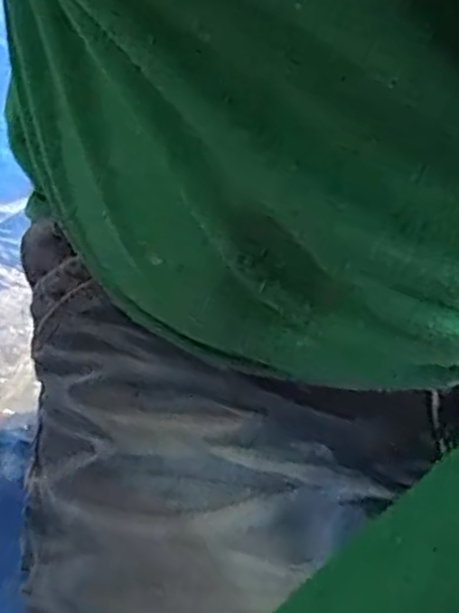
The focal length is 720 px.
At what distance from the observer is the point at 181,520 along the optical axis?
0.303 meters

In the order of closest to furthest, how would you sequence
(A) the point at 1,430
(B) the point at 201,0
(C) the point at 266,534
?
(B) the point at 201,0, (C) the point at 266,534, (A) the point at 1,430

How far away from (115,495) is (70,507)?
2.6cm

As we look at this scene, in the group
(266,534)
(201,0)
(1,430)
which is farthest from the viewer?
(1,430)

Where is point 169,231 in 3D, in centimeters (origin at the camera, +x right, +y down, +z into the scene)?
(-2.2, -2.6, 25.8)

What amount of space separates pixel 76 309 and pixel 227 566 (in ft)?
0.484

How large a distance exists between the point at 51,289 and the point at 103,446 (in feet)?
0.324

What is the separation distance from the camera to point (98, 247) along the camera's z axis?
30.6 cm

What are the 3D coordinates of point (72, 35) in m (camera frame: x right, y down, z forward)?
(-0.052, -0.088, 0.239)

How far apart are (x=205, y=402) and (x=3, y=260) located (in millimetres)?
487

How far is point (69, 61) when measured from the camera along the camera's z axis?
250 mm

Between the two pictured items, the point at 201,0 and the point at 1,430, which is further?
the point at 1,430

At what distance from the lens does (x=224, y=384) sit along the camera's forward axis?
0.334 meters

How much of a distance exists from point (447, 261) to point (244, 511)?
13.8 centimetres

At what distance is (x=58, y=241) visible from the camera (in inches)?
15.26

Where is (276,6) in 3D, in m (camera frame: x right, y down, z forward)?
(0.010, -0.073, 0.190)

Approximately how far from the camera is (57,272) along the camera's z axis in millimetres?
377

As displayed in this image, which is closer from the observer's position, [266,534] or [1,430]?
[266,534]

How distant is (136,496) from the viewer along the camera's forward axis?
308 mm

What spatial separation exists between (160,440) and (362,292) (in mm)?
122

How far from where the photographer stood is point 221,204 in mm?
231

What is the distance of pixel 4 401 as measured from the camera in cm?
64.5
